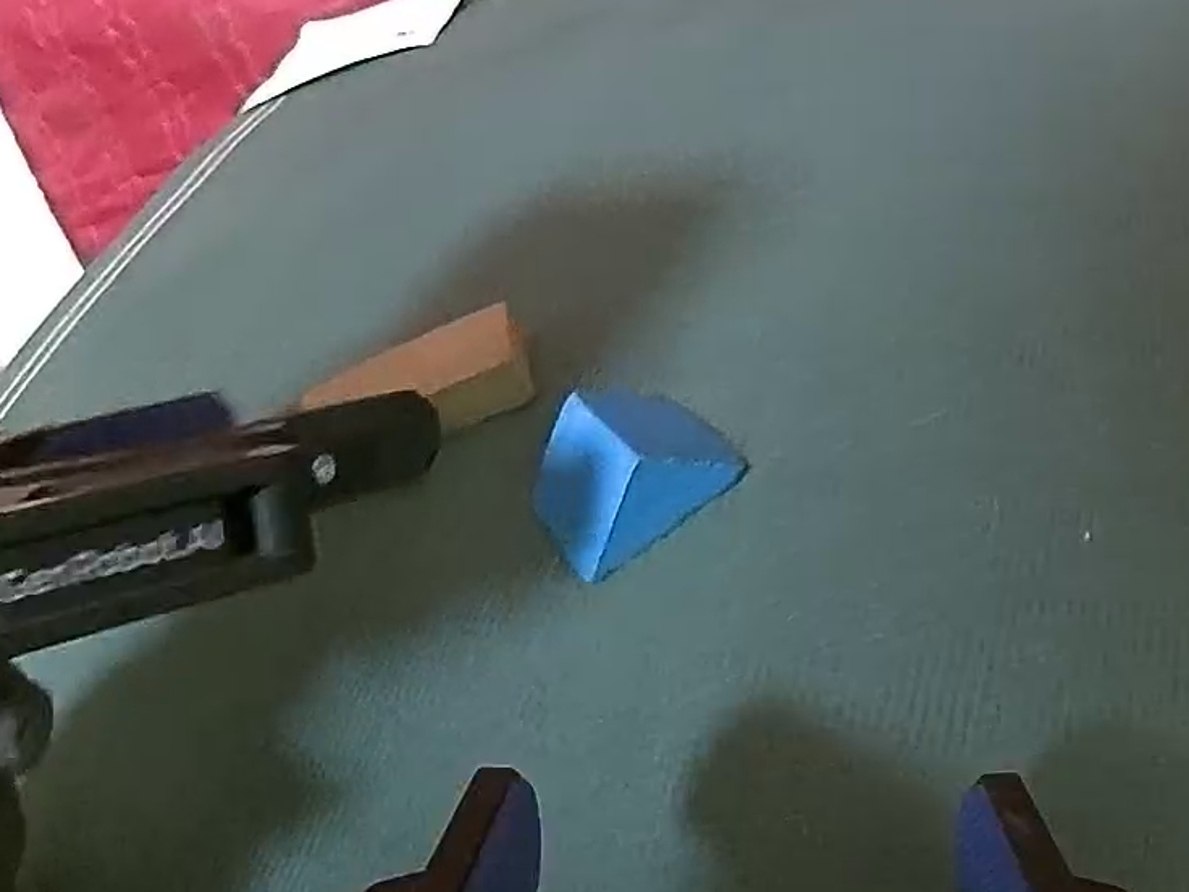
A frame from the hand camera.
Query: check: width of the blue wedge < 0.015 meters? Answer yes or no.
Result: no
